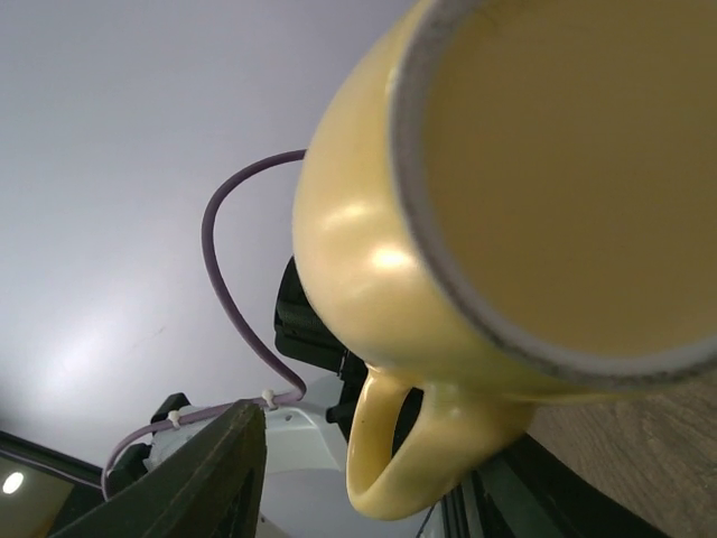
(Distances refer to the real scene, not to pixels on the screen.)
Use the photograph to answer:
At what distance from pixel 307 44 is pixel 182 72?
194 millimetres

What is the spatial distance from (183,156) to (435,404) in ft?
2.299

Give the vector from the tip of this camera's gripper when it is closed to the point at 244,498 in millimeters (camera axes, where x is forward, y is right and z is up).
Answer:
(-13, -23, -9)

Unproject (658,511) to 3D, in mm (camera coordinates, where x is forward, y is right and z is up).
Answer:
(317, 221, -178)

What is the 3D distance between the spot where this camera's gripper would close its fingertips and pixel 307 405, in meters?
0.247

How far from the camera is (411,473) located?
0.086m

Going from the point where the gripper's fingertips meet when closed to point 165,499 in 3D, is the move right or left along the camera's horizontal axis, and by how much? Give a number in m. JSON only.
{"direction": "left", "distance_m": 0.026}

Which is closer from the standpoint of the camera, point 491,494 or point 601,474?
point 491,494

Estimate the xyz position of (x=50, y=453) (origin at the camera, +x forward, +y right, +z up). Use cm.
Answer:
(83.3, -58.8, -35.5)

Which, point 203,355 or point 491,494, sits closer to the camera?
point 491,494

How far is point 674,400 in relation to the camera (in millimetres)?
338

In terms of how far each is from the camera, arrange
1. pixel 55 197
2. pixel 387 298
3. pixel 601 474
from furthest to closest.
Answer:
1. pixel 55 197
2. pixel 601 474
3. pixel 387 298

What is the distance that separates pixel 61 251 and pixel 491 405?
84.7 centimetres

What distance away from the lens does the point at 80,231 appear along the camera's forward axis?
71.9cm

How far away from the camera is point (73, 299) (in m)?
0.749

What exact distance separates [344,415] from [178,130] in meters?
0.551

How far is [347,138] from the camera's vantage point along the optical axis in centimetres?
6.1

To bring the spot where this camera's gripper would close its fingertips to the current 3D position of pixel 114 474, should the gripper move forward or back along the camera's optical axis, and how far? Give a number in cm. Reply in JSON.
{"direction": "forward", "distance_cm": 25.2}

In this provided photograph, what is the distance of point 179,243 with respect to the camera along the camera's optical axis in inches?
28.03

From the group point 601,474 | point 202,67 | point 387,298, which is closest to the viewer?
point 387,298

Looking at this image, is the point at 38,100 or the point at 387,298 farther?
the point at 38,100

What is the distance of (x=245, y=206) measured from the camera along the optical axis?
0.686 metres

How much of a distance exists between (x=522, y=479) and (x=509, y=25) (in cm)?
5.9

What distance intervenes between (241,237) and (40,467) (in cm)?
60.5

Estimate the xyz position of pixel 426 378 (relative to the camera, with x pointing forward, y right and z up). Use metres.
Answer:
(0.065, 0.010, -0.016)

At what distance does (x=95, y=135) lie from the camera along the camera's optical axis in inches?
26.83

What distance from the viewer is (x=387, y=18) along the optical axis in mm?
609
